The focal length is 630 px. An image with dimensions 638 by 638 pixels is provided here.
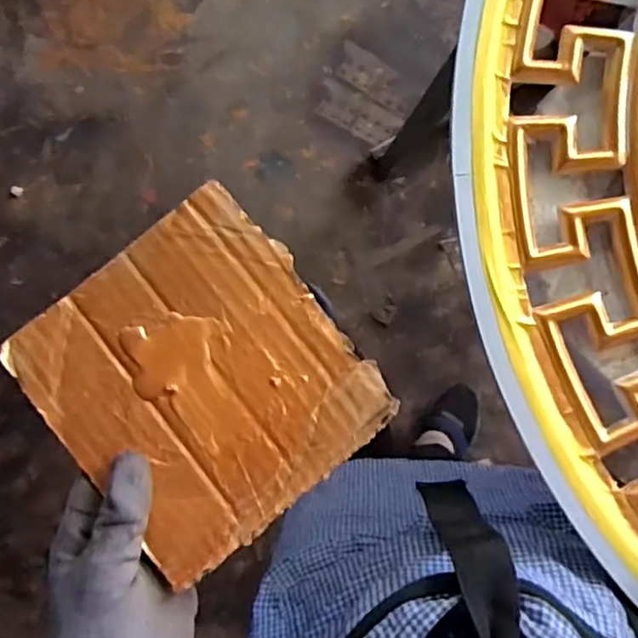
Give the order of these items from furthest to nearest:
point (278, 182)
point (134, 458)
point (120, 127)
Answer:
point (120, 127) → point (278, 182) → point (134, 458)

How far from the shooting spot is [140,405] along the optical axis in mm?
335

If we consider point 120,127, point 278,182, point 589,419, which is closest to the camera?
point 589,419

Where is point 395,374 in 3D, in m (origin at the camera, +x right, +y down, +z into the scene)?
(0.148, 0.108, 1.230)

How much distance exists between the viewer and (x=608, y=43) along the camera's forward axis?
0.375 meters

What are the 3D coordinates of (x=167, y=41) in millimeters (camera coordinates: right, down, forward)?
(-346, -633, 1410)

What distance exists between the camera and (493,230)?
38.1 cm

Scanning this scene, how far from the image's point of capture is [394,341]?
121.9cm

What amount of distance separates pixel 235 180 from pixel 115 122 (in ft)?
1.208

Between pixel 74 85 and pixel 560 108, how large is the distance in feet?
4.547

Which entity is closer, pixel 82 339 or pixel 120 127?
pixel 82 339

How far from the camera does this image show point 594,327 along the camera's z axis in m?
0.381

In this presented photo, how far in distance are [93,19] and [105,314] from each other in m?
1.424

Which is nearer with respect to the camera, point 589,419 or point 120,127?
point 589,419

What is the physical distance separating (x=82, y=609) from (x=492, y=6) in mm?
397

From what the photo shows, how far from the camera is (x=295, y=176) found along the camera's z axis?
132.8cm

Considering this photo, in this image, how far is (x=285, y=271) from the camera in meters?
0.337

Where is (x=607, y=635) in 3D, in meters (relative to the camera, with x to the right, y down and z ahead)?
(0.147, 0.162, 0.330)

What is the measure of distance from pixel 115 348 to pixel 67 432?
1.96 inches

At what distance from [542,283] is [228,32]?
1208 millimetres

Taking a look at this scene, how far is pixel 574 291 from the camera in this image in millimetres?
390

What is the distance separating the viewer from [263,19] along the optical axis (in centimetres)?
136.1

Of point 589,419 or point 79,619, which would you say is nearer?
point 79,619
